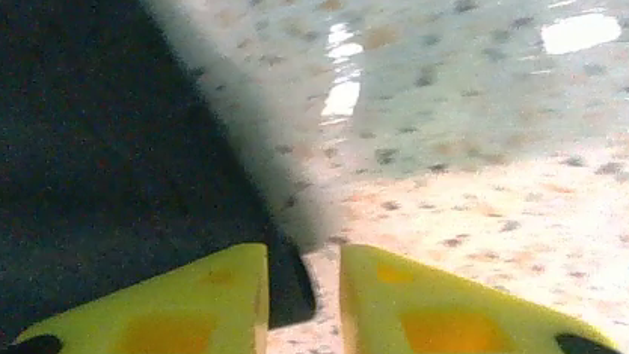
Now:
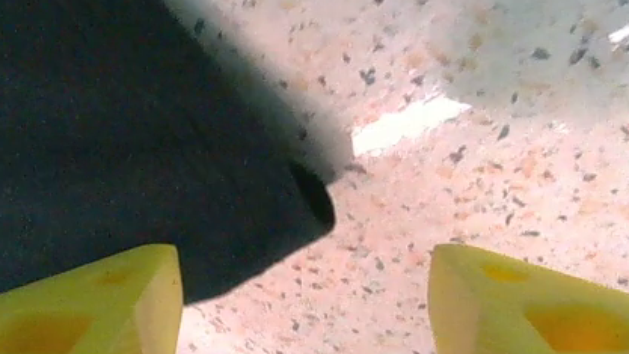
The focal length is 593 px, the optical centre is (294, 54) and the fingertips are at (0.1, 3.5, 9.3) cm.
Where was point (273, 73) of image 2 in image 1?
[276, 137]
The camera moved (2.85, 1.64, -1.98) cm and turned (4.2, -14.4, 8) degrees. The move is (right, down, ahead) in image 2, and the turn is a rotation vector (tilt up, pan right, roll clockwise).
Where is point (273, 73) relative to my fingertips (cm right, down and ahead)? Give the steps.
Match in image 1: (276, 137)
Lens distortion: small
Without the rotation = (276, 137) rotated by (-4.2, 14.4, -8) degrees = (443, 176)
Parallax in x = 443 − 273 = 170 px
Pixels from centre = 443 − 294 = 149 px
Depth = (focal length × move right − pixels from centre × move ahead) ÷ parallax = (593 × 2.85 − 149 × (-1.98)) ÷ 170 = (1690.05 − (-295.02)) ÷ 170 = 1985.07 ÷ 170 = 11.7 cm
Right of the camera = (x − centre x) × depth ÷ focal length = (273 − 294) × 11.7 ÷ 593 = -0.4 cm
Down from the camera = (y − centre y) × depth ÷ focal length = (73 − 54) × 11.7 ÷ 593 = 0.4 cm
From the fingertips = (right, down, depth) − fingertips = (-0.4, 0.4, 11.7) − (0.1, 3.5, 9.3) = (-0.5, -3.1, 2.4) cm
Would closing now pinch that exact spot? no
